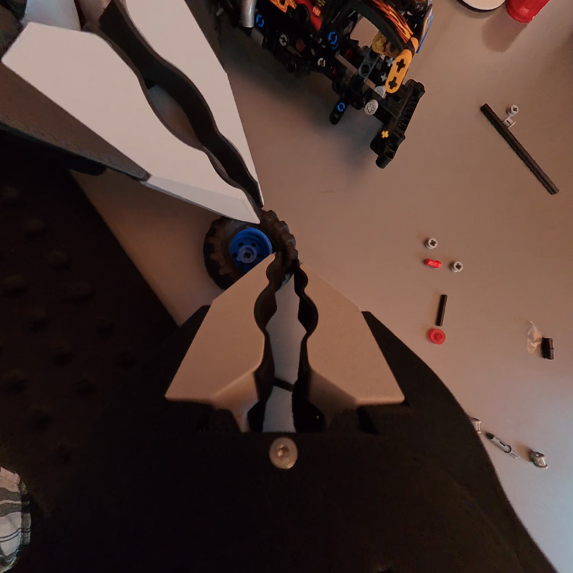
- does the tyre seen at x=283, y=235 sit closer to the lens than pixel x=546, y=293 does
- yes
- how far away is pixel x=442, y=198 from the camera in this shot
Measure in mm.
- The depth is 187 mm.
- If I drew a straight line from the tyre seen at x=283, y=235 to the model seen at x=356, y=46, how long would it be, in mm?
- That's roughly 134 mm.
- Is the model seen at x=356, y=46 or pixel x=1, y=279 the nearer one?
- It looks like pixel x=1, y=279 is nearer.
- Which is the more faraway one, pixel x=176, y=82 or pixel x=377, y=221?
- Pixel x=377, y=221 is deeper.
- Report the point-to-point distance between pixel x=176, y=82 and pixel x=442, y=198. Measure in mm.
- I get 190 mm.
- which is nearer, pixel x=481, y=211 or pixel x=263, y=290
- Pixel x=263, y=290 is the nearer one.
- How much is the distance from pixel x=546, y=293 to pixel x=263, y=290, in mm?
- Looks like 233 mm.
